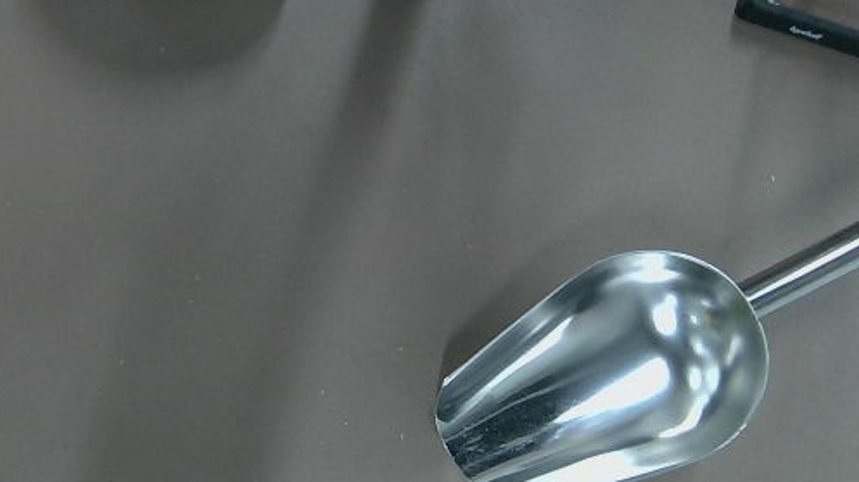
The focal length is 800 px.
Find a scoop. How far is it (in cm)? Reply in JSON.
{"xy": [629, 374], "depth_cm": 36.6}
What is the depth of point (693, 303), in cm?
35.5
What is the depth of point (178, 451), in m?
0.385
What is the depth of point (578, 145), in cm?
39.7
